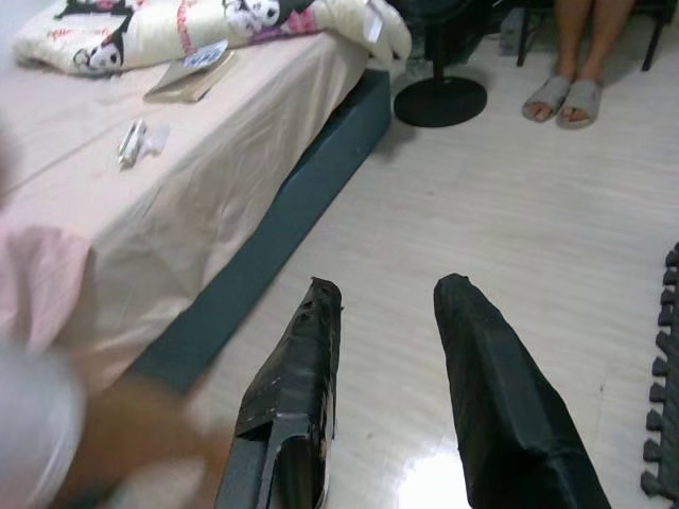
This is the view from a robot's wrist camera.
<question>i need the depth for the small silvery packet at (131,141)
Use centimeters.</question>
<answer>86.0 centimeters</answer>
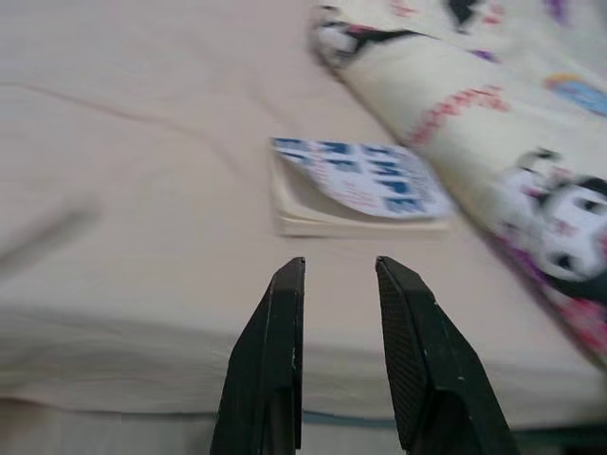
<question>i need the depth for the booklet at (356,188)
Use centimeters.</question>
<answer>45.2 centimeters</answer>
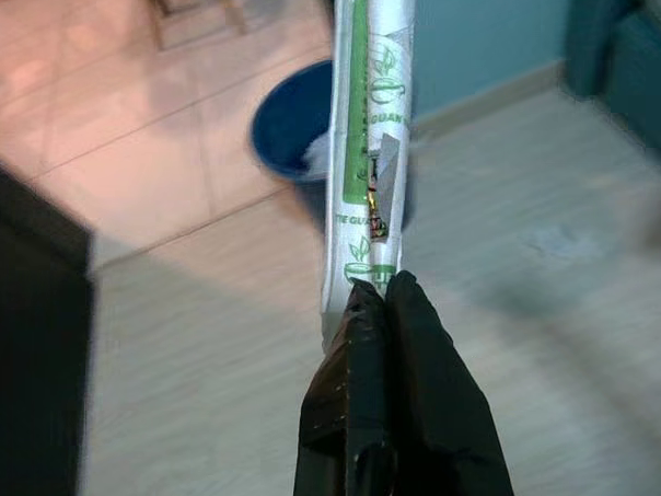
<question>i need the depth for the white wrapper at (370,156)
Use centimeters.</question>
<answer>11.5 centimeters</answer>
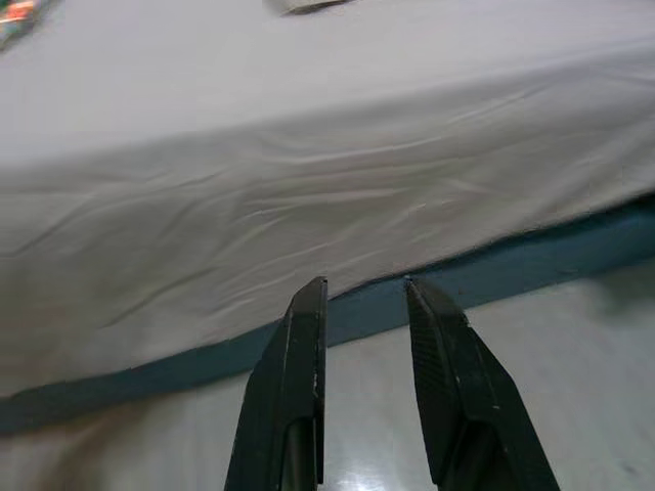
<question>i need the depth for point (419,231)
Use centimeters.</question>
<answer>40.9 centimeters</answer>
